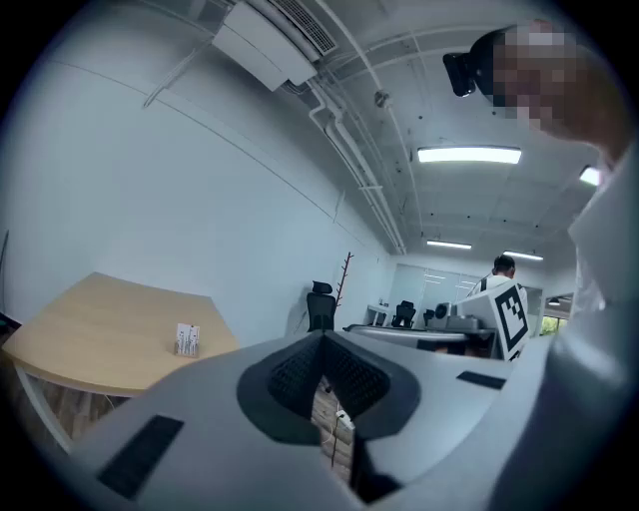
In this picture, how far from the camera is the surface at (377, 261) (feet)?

I'd estimate 12 feet.

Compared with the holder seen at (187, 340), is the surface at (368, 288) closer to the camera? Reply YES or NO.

NO

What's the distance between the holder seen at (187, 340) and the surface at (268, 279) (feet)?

Roughly 4 feet in a straight line.

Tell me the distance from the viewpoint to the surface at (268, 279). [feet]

Roughly 5 feet from the viewpoint.

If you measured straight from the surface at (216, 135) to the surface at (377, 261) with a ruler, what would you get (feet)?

It comes to 12 feet.

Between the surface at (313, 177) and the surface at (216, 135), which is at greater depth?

I'd go with the surface at (313, 177).

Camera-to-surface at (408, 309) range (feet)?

Its depth is about 10 feet.

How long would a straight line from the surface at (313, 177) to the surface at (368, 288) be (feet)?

Best guess: 9 feet.

